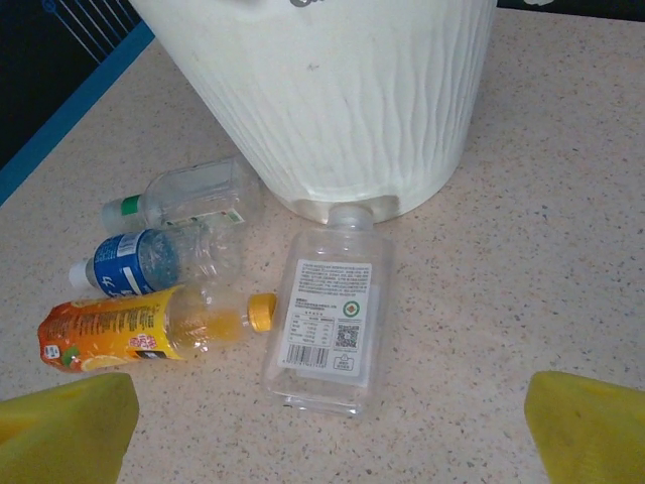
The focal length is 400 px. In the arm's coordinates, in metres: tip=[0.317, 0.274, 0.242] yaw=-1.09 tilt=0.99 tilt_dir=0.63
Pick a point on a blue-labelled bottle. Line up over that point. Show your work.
Blue-labelled bottle: at (148, 261)
Spot straight below the gripper: (396, 443)
Gap right in the picture ≈ -0.198 m
Gap up in the picture ≈ 0.143 m
Picture right, in the arm's axes = (cos(yaw), sin(yaw)) = (cos(-1.09), sin(-1.09)) = (0.462, -0.887)
Picture up, in the arm's axes = (-sin(yaw), cos(yaw)) = (0.887, 0.462)
Move = gap right * picture right + gap up * picture up = -0.198 * (0.462, -0.887) + 0.143 * (0.887, 0.462) = (0.035, 0.242) m
Target = tip + move = (0.317, 0.274) + (0.035, 0.242) = (0.352, 0.516) m
Distance to move = sqrt(0.035^2 + 0.242^2) = 0.245 m
Already lined up (within 0.02 m)? 0.245 >= 0.02, so no
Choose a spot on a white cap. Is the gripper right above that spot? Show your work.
White cap: at (79, 279)
Spot straight below the gripper: (396, 443)
Gap right in the picture ≈ -0.282 m
Gap up in the picture ≈ 0.139 m
Picture right, in the arm's axes = (cos(yaw), sin(yaw)) = (cos(-1.09), sin(-1.09)) = (0.462, -0.887)
Picture up, in the arm's axes = (-sin(yaw), cos(yaw)) = (0.887, 0.462)
Move = gap right * picture right + gap up * picture up = -0.282 * (0.462, -0.887) + 0.139 * (0.887, 0.462) = (-0.007, 0.314) m
Target = tip + move = (0.317, 0.274) + (-0.007, 0.314) = (0.310, 0.588) m
Distance to move = sqrt((-0.007)^2 + 0.314^2) = 0.314 m
Lined up (within 0.02 m)? 0.314 >= 0.02, so no
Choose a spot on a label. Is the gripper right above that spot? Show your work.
Label: at (84, 335)
Spot straight below the gripper: (396, 443)
Gap right in the picture ≈ -0.242 m
Gap up in the picture ≈ 0.079 m
Picture right, in the arm's axes = (cos(yaw), sin(yaw)) = (cos(-1.09), sin(-1.09)) = (0.462, -0.887)
Picture up, in the arm's axes = (-sin(yaw), cos(yaw)) = (0.887, 0.462)
Move = gap right * picture right + gap up * picture up = -0.242 * (0.462, -0.887) + 0.079 * (0.887, 0.462) = (-0.042, 0.251) m
Target = tip + move = (0.317, 0.274) + (-0.042, 0.251) = (0.275, 0.525) m
Distance to move = sqrt((-0.042)^2 + 0.251^2) = 0.254 m
Lined up (within 0.02 m)? 0.254 >= 0.02, so no
